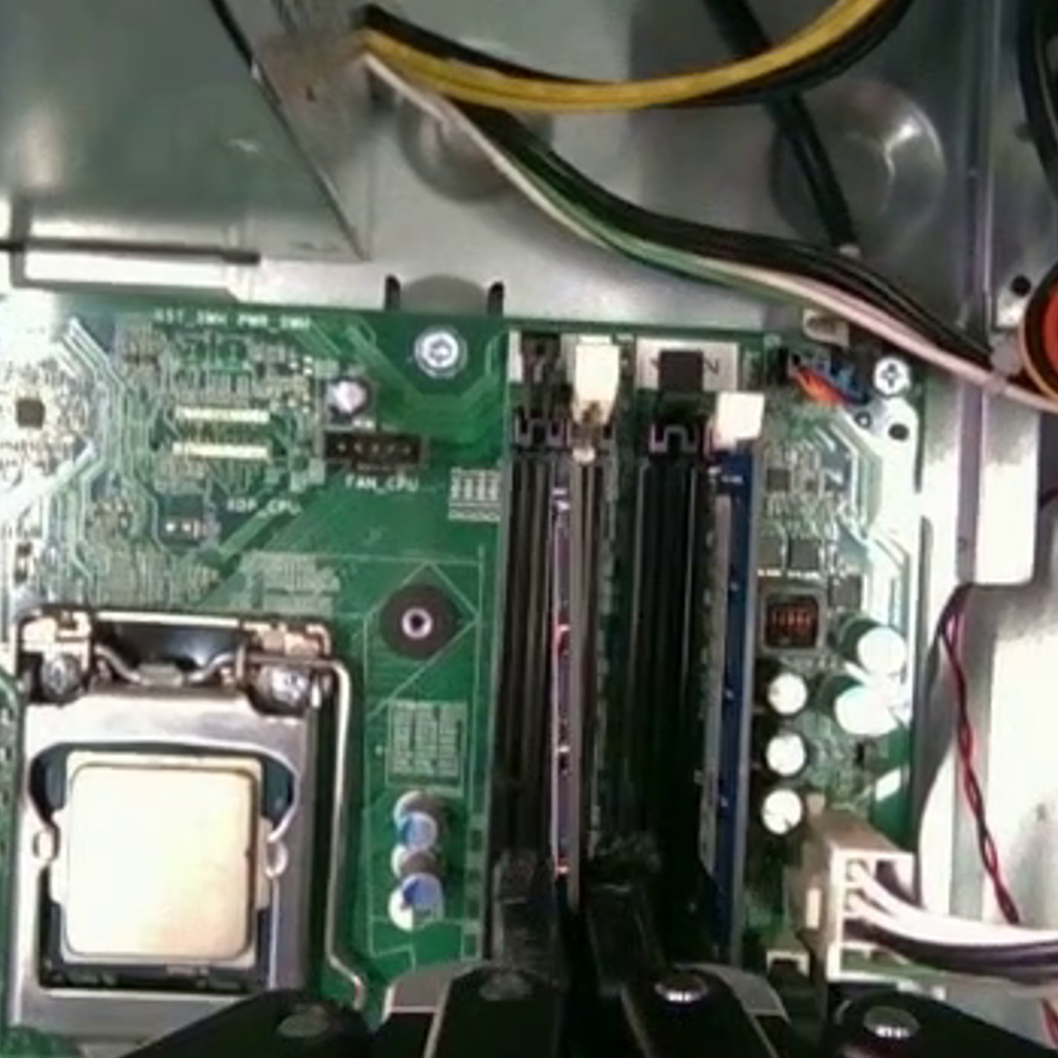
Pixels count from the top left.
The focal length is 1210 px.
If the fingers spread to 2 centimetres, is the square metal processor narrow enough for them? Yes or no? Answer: No
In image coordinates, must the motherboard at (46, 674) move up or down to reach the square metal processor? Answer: Down
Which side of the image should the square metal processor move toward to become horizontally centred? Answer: Right
